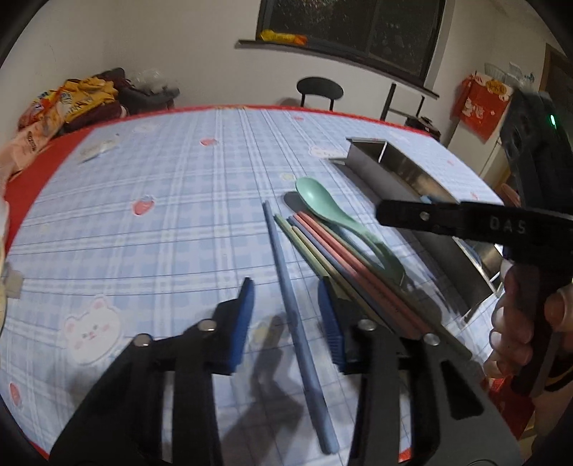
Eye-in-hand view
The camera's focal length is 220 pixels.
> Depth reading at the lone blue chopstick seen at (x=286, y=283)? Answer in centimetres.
16.6
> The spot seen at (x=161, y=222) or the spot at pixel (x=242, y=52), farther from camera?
spot at pixel (x=242, y=52)
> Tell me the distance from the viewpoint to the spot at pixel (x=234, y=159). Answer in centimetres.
28.3
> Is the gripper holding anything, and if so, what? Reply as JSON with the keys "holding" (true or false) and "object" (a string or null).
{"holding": false, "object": null}
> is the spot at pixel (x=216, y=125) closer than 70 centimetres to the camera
Yes.
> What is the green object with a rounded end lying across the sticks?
It looks like a green spoon.
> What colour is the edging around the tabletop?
The edging around the tabletop is red.
